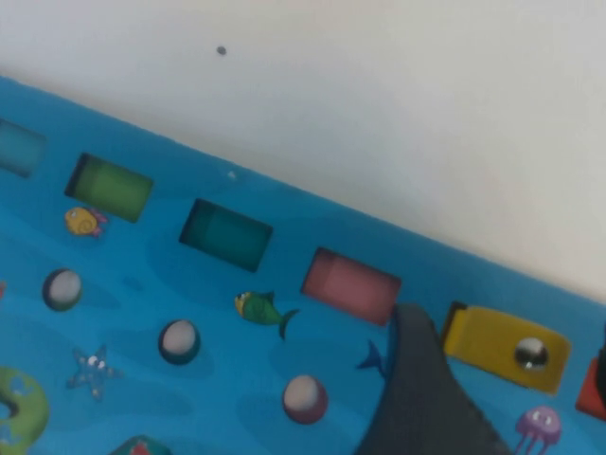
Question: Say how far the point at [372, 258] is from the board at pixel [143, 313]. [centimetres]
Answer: 7.2 centimetres

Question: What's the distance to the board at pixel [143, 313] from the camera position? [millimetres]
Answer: 177 millimetres

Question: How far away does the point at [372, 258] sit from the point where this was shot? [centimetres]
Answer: 16.9 centimetres

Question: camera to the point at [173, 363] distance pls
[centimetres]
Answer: 17.3 centimetres

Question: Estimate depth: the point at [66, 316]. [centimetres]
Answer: 18.1 centimetres

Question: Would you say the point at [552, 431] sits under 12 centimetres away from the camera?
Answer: no

